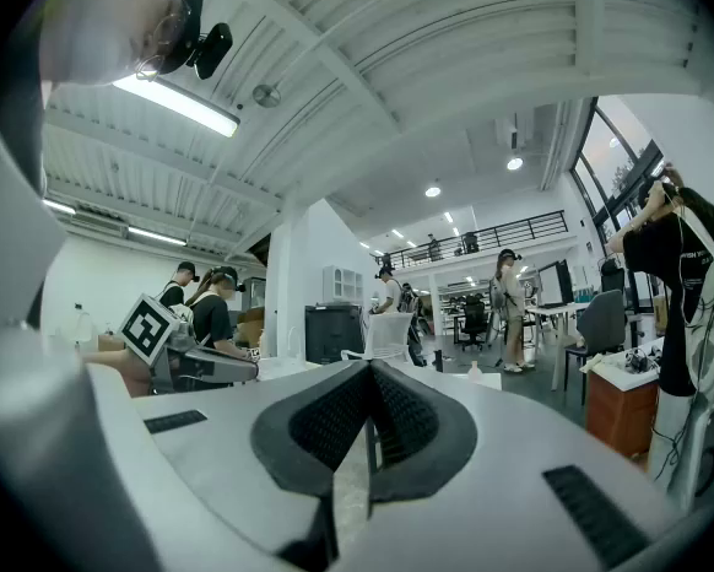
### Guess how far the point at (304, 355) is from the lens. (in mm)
about 2107 mm

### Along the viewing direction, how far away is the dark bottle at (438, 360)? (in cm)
about 105.0 cm

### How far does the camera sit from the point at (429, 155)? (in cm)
about 481.1 cm

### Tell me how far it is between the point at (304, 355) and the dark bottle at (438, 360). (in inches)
about 61.8 in

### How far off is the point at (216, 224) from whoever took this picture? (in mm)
about 3125 mm

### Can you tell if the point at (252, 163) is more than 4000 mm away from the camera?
no

